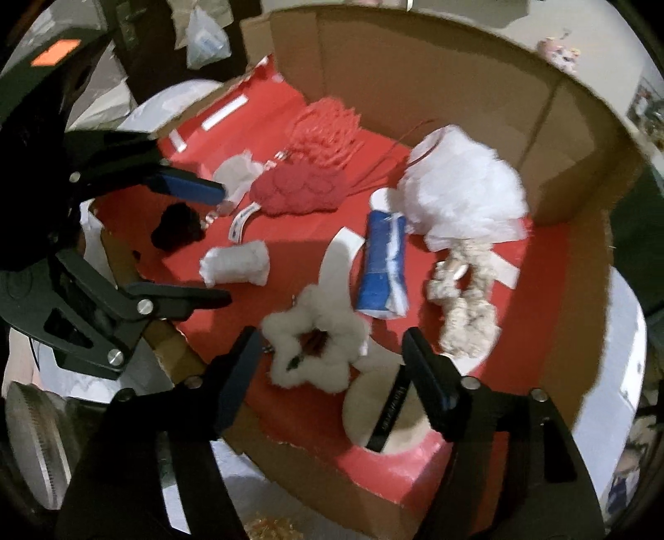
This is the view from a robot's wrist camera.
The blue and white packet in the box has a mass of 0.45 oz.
Check which of the spot at (292, 130) and the spot at (272, 65) is farther from the camera.

the spot at (272, 65)

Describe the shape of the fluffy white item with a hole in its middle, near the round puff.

It is a ring with a scalloped, flower-like outline.

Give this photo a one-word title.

Assortment

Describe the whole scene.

A cardboard box with a red bottom holds a mix of small soft items, including a puff, a fluffy ring, mesh bundles and a blue and white packet. Black gripper parts reach in from the left and the bottom of the view. Some clutter is visible on the surfaces around the box.

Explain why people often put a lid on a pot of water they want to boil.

A lid traps heat and steam, so the water comes to a boil faster.

Would you say the round tan puff seen at (390, 409) lies more than 23 centimetres from where the camera is? Answer yes or no.

no

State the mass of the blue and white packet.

The blue and white packet has a mass of 0.45 oz.

